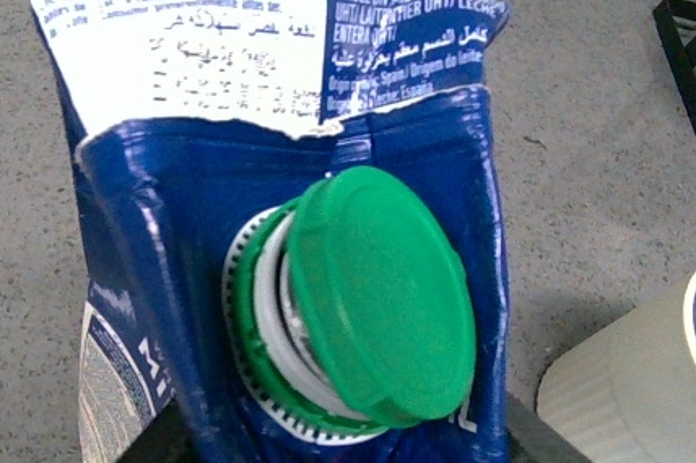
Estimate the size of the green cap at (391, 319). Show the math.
Actual size ≈ 2.8 cm
Edge pixels: (343, 174), (425, 419)
Size in pixels = √((425 - 343)² + (419 - 174)²) = 258 px
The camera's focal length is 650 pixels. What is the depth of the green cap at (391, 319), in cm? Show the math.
Depth = focal length · actual size / size in pixels = 650 · 2.8 / 258 = 7.1 cm
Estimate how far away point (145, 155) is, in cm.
7.2
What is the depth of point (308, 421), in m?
0.08
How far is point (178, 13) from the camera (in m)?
0.08
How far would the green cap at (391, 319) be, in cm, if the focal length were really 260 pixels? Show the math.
Depth = focal length · actual size / size in pixels = 260 · 2.8 / 258 = 2.8 cm
